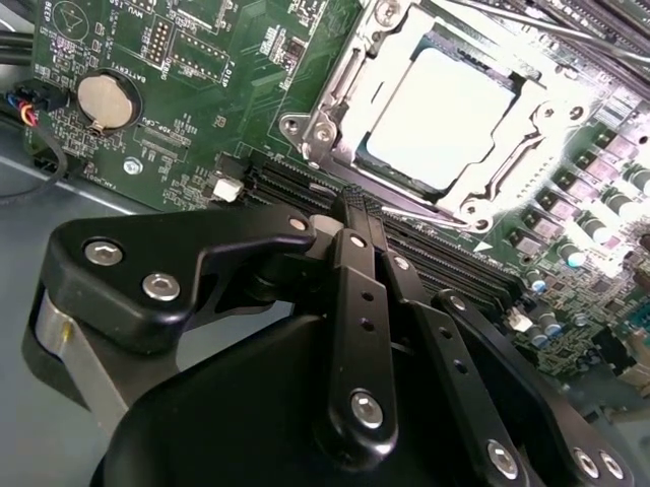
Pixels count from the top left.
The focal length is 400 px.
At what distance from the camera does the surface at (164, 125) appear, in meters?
About 0.160 meters
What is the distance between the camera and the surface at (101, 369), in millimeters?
About 65 millimeters
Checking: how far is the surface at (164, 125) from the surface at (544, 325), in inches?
About 8.0 inches
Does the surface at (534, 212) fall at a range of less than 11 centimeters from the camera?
No
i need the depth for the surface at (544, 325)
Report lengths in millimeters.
About 203 millimeters
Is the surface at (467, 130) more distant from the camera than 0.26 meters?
No
